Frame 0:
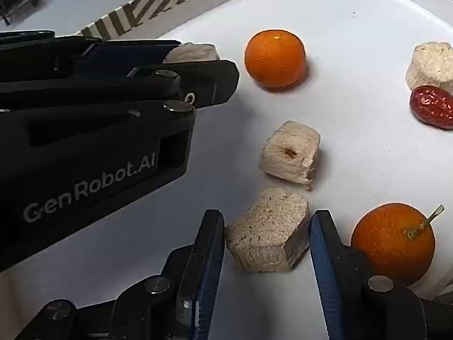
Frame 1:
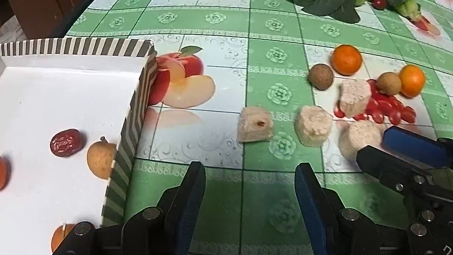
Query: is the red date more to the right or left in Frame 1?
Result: left
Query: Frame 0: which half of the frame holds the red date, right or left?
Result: right
